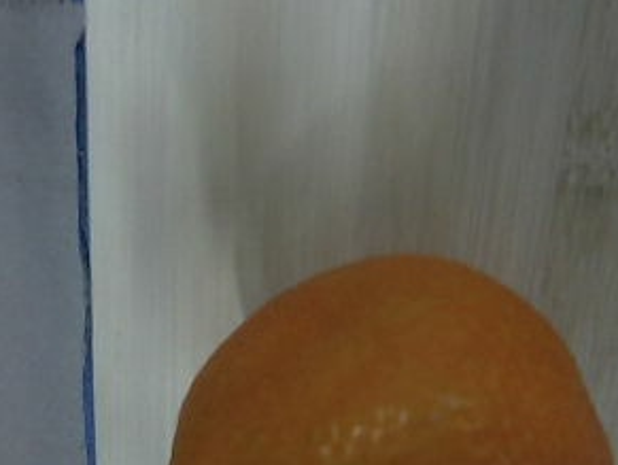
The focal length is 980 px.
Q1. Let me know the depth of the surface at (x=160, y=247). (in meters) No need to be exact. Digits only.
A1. 0.19

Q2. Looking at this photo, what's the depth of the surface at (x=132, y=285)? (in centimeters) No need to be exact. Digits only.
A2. 20

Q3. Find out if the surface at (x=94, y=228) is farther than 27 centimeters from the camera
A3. no

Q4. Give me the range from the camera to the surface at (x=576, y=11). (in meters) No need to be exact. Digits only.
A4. 0.17

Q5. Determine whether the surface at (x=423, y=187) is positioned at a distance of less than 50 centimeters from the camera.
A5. yes

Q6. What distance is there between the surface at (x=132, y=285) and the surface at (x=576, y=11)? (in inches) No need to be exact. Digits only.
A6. 4

